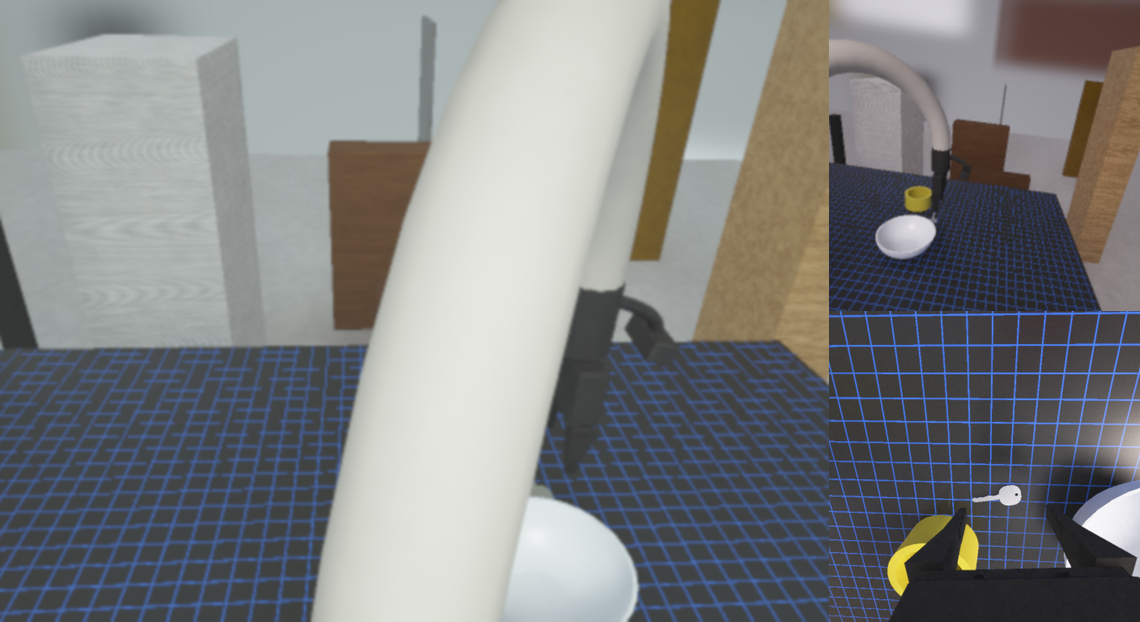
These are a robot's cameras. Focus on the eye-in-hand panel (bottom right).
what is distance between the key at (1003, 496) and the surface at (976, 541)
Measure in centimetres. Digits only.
7.2
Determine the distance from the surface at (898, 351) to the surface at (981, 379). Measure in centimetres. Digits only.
8.3
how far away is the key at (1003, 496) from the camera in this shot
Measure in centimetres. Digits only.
18.6
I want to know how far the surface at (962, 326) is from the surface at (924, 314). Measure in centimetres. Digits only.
3.5
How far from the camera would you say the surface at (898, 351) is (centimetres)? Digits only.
15.2
